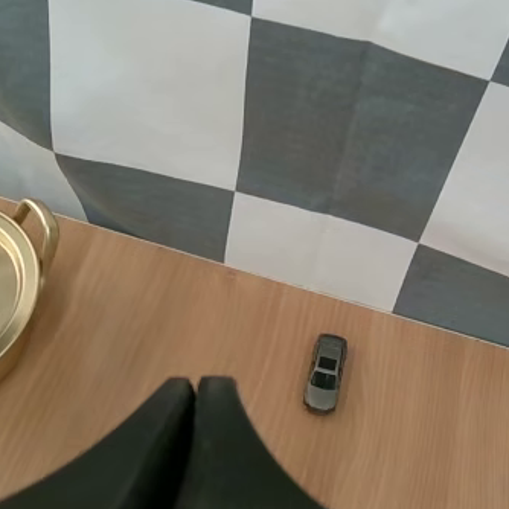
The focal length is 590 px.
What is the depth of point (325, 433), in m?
0.458
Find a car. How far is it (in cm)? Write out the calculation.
Location: (320, 393)
Edge pixels: (317, 412), (333, 336)
Apparent span = sqrt((333 - 317)^2 + (412 - 336)^2) = 78 px
True span: about 6.2 cm
Distance = focal length * true span / apparent span = 590 * 6.2 / 78 = 46.9 cm
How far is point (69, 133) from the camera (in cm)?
48.9
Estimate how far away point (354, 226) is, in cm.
48.2
